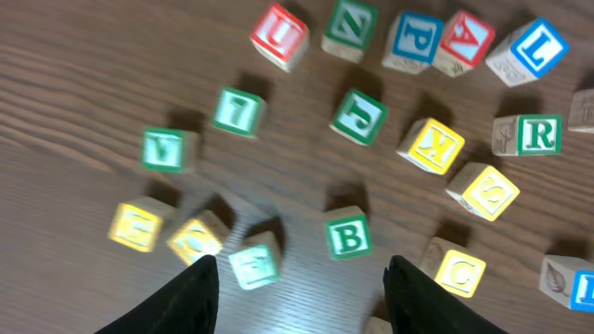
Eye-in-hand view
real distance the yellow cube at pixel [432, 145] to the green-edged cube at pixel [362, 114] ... 2.1 inches.
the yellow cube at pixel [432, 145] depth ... 8.3 inches.
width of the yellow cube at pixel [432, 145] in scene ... 1.4 inches.
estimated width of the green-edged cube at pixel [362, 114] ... 1.3 inches.
